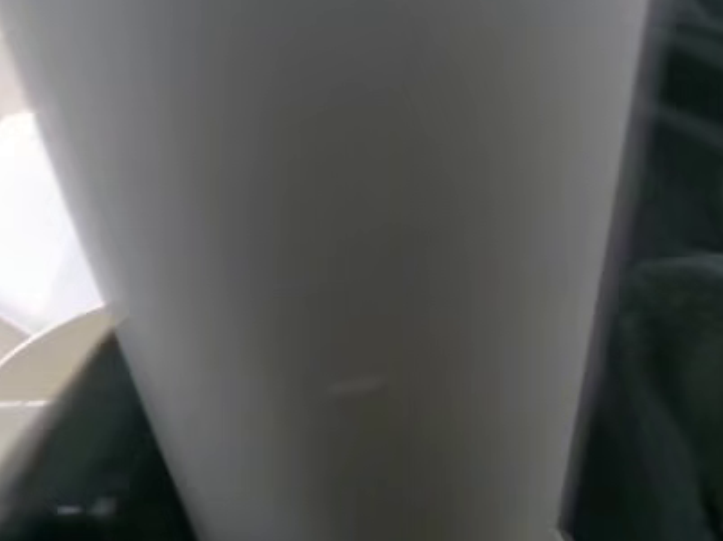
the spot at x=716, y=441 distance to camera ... 72 mm
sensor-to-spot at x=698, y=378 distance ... 75 mm
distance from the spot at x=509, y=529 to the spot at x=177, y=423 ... 32 mm
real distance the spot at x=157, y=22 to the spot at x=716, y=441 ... 64 mm
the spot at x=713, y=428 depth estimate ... 73 mm
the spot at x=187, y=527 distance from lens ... 66 mm
